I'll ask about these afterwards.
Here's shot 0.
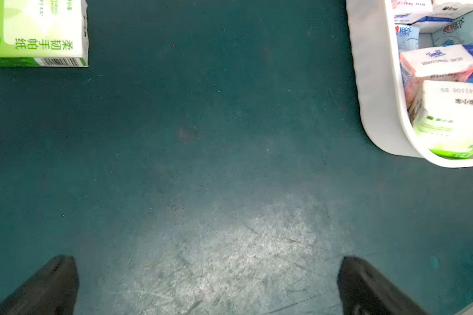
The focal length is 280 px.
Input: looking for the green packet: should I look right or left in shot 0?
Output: left
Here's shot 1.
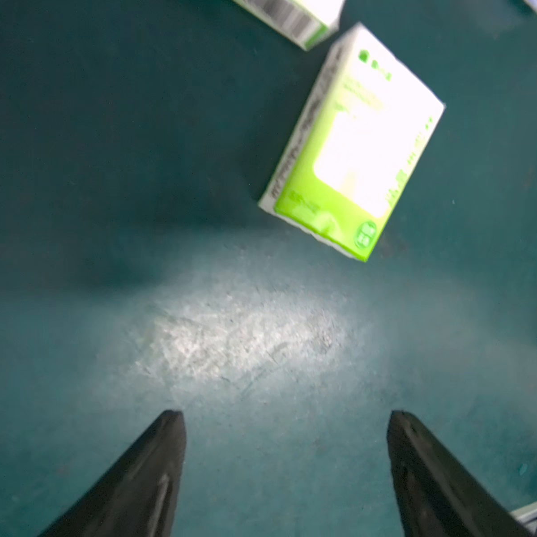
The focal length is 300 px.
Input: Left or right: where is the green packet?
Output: right
